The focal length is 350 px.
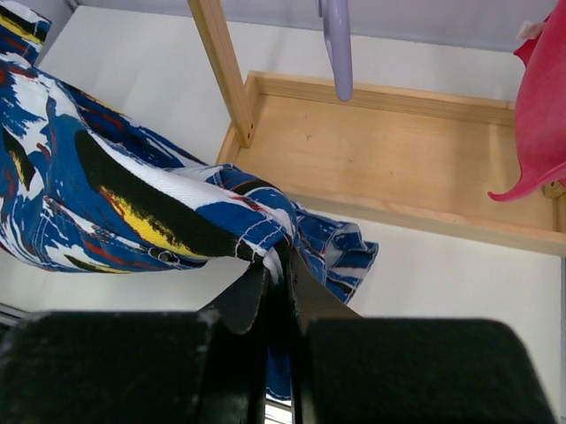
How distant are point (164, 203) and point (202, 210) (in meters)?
0.019

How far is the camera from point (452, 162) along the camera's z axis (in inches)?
23.09

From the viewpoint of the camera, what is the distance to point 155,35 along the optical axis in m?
0.788

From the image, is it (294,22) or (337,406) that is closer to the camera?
(337,406)

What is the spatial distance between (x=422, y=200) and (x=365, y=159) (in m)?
0.119

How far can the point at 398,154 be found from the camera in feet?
1.982

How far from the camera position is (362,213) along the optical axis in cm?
55.1

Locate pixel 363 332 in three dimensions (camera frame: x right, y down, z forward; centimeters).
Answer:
(0.8, 1.2, 3.3)

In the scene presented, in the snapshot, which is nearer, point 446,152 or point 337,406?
point 337,406

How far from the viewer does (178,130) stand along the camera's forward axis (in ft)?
2.227

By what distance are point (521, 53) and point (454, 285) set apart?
1.147 ft

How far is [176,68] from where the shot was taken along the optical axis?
0.740 m

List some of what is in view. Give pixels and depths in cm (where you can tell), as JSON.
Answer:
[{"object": "trousers", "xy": [142, 203]}, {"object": "pink-red cloth", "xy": [539, 116], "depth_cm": 42.9}]

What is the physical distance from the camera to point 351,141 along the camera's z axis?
0.623 m

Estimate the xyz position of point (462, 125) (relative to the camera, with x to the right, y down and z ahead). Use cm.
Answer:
(31.7, -15.3, 61.1)

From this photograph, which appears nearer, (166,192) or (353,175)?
(166,192)

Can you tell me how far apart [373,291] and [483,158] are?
0.979 ft

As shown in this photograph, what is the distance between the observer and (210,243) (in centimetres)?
13.0
